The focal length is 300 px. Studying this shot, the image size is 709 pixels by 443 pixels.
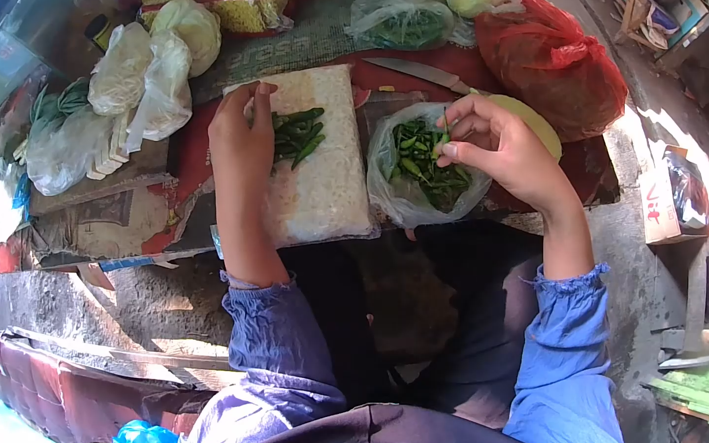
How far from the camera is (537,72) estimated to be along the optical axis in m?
0.312

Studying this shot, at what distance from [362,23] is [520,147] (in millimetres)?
286

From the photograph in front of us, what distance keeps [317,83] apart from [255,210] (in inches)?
7.48

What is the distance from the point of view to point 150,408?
0.515m

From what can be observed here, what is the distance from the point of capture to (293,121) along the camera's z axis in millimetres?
342

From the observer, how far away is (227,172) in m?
0.271

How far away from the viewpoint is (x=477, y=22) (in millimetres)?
381

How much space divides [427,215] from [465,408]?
0.890 ft

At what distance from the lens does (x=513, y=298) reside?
0.318 metres

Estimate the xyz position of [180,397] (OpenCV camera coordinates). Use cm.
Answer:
(-42.1, 41.8, 54.8)

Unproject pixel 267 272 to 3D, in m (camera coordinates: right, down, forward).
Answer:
(-0.087, 0.051, 0.292)

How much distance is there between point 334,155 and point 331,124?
0.134 feet

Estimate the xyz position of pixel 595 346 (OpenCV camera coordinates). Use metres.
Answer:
(0.258, 0.131, 0.227)

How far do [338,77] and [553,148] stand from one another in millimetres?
296

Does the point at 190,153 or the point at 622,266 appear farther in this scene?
the point at 622,266

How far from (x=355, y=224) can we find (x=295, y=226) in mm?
66

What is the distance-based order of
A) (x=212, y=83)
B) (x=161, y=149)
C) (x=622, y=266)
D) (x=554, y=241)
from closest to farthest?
(x=554, y=241) < (x=161, y=149) < (x=212, y=83) < (x=622, y=266)

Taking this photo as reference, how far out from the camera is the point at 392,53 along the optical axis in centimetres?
39.6

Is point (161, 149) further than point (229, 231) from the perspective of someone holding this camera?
Yes

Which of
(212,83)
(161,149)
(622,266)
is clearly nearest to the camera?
(161,149)

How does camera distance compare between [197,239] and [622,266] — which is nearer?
[197,239]

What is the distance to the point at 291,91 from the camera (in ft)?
1.172

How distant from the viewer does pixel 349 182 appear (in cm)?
33.7
